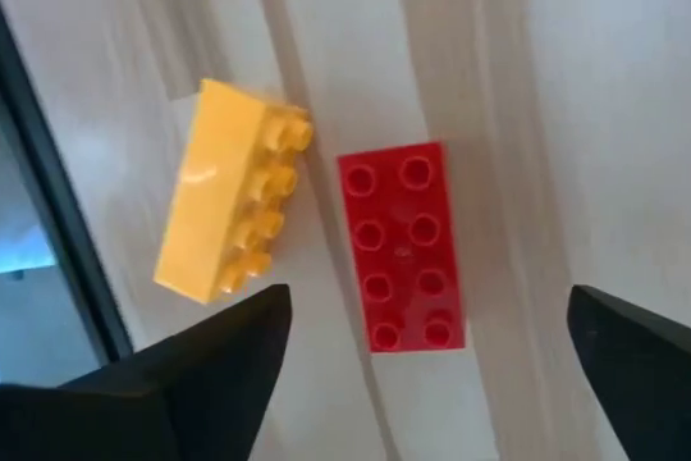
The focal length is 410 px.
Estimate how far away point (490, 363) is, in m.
0.145
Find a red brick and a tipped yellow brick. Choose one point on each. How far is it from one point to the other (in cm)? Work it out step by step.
Red brick: pixel (401, 247), depth ≈ 11.7 cm
Tipped yellow brick: pixel (222, 192), depth ≈ 11.2 cm
Difference across the image ≈ 5.1 cm
Depth difference = 11.7 − 11.2 = 0.5 cm
Distance = √(difference across the image² + depth difference²) = √(5.1² + 0.5²) = 5.1 cm
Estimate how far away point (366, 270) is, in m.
0.121
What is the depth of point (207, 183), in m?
0.112
